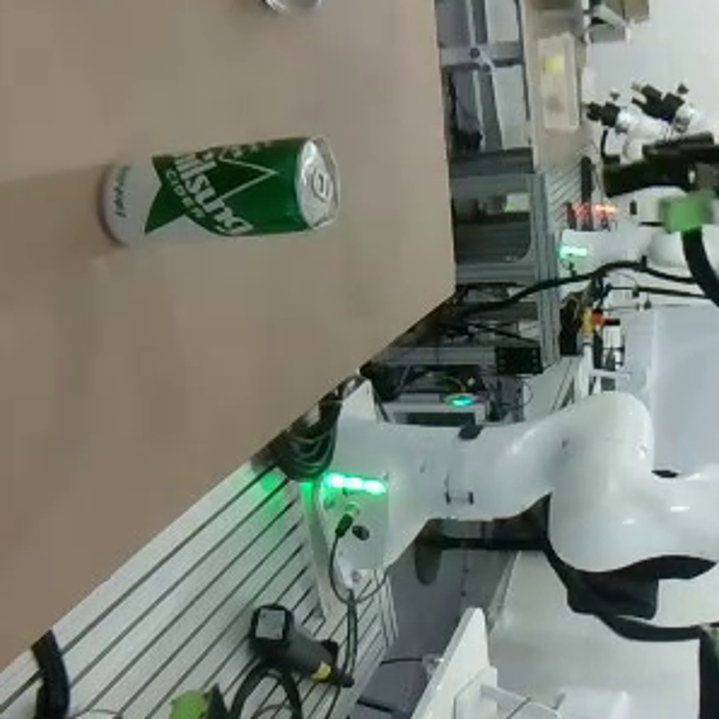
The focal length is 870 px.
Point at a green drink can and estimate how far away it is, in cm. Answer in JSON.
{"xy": [259, 189], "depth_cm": 45.1}
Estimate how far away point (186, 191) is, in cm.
46.3
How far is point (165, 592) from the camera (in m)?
0.769
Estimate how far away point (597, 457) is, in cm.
96.5
